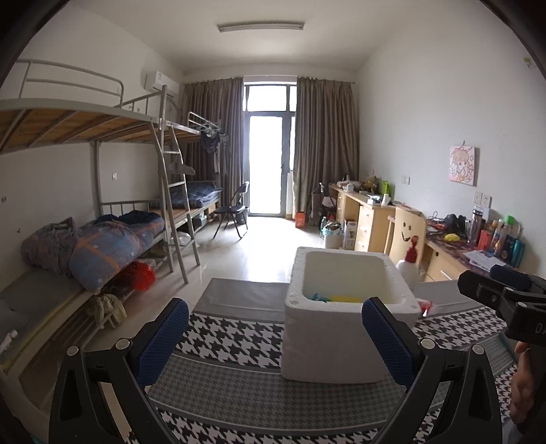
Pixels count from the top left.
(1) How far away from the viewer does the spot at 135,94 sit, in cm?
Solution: Around 195.6 centimetres.
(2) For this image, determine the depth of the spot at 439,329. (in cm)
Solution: Somewhere near 34.4 centimetres.
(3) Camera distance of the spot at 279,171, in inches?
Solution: 148.8 inches, roughly.
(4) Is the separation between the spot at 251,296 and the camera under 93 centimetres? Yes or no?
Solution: yes
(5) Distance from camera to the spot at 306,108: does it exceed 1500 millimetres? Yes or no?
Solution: yes
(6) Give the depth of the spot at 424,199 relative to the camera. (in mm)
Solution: The depth is 1637 millimetres.
